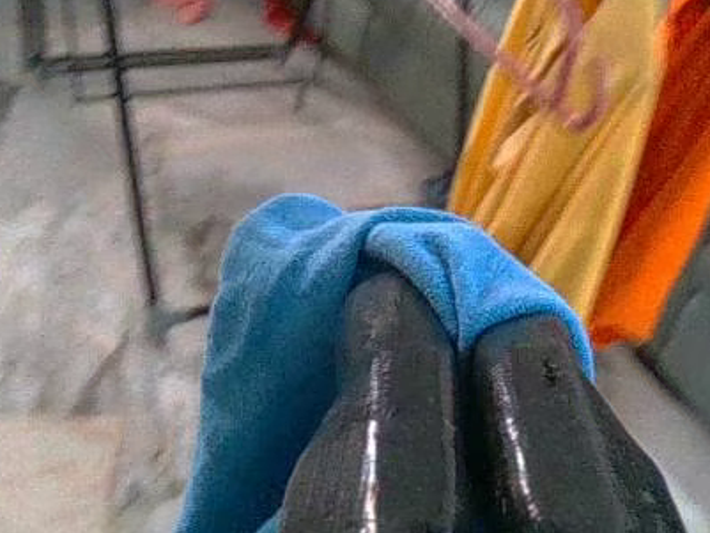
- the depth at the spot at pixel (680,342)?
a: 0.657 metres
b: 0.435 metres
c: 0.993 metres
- c
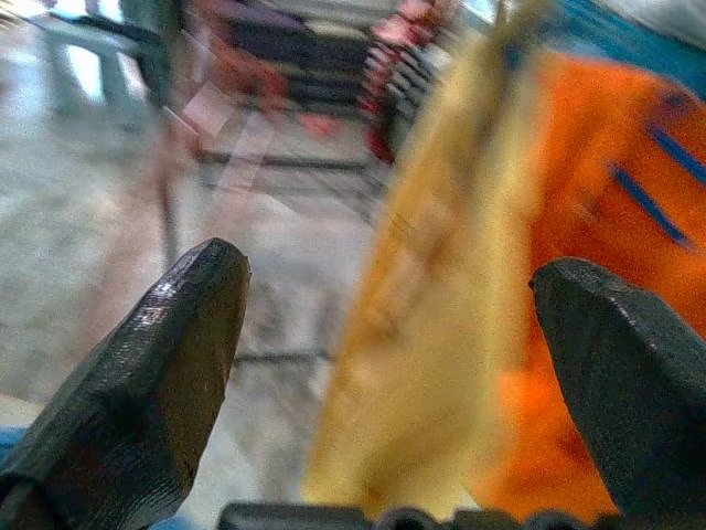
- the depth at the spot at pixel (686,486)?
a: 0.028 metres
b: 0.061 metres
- b
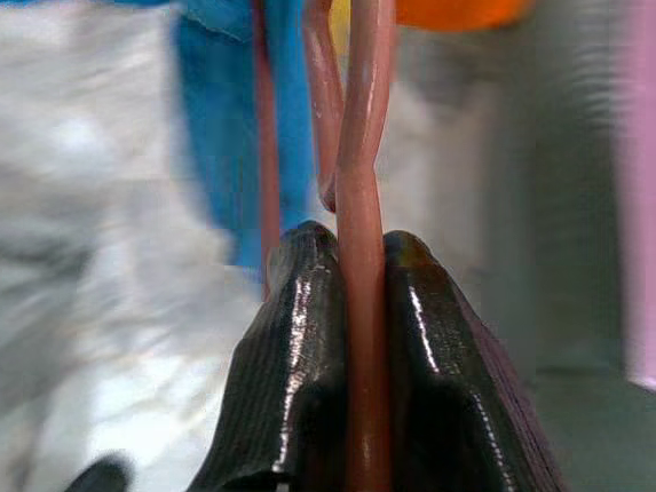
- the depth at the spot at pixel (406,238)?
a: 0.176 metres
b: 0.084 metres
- b
